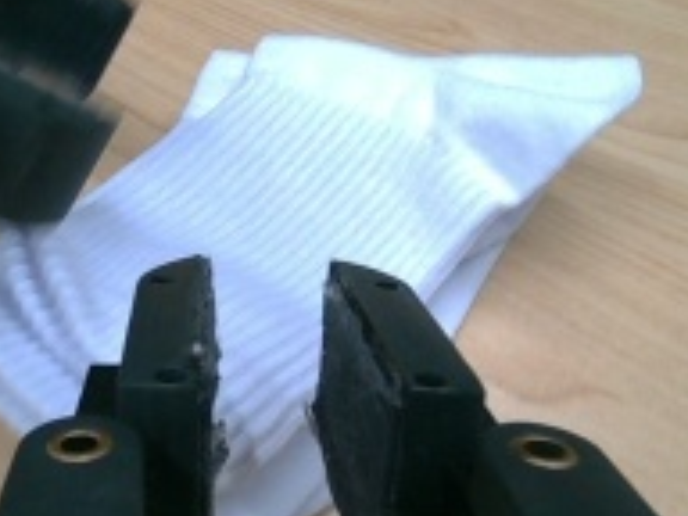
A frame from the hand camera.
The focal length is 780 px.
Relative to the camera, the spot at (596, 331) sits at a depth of 0.188 m.
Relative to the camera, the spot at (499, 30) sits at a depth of 0.266 m.
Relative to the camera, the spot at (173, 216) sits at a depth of 0.179 m.
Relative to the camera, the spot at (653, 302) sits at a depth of 0.195 m.
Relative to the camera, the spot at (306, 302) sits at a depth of 0.162 m.
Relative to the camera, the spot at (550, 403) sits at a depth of 0.175 m.
